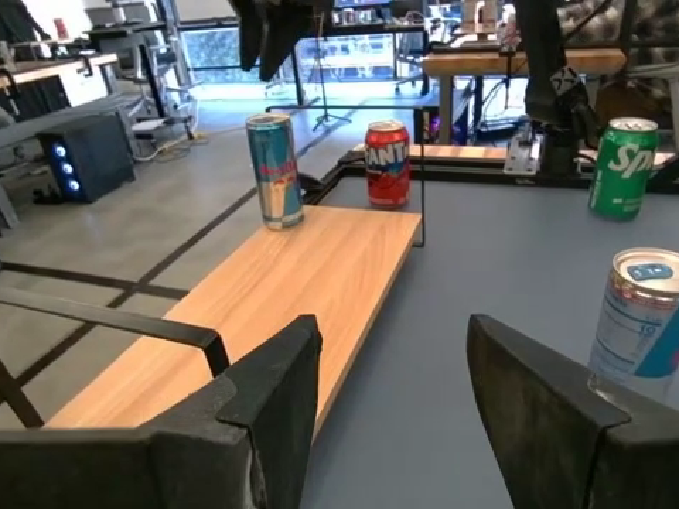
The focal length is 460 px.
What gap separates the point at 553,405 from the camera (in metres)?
0.067

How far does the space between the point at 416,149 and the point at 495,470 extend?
71.4cm

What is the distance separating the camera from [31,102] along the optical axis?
327.9cm

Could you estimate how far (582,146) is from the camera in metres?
0.726

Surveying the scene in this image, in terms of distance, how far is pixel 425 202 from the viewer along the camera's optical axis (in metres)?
0.725

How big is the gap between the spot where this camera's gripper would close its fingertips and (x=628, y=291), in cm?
24.2

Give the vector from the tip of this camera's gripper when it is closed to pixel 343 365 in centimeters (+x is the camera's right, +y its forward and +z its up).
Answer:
(-1.0, 26.6, -7.1)

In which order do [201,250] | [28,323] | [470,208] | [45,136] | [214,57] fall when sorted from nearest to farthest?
[470,208]
[28,323]
[201,250]
[45,136]
[214,57]

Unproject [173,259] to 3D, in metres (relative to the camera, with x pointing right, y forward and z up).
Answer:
(-0.836, 2.324, -0.026)

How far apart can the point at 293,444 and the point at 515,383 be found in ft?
0.132

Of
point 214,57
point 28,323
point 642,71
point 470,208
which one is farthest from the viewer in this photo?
point 214,57

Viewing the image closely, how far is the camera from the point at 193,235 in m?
2.543

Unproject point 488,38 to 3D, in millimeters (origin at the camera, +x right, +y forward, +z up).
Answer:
(631, 1917, 911)

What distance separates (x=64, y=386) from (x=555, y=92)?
1.690 meters

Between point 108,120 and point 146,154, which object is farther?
point 146,154

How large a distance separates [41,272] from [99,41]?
2.261 metres

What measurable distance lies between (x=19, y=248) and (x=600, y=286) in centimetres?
302.1

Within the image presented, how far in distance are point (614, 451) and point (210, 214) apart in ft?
9.326

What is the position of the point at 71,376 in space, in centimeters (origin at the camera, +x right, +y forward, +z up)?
(-93.4, 160.3, -42.7)

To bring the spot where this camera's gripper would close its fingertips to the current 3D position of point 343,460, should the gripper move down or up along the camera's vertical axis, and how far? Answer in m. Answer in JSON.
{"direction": "down", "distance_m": 0.138}

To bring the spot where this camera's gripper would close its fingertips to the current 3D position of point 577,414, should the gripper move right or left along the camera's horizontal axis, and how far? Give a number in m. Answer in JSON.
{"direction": "right", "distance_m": 0.020}

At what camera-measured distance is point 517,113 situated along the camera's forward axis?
3.361m

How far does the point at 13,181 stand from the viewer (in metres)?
3.586

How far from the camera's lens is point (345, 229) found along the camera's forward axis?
580 mm

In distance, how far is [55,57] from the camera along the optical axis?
11.016 feet

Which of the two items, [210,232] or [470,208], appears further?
[210,232]
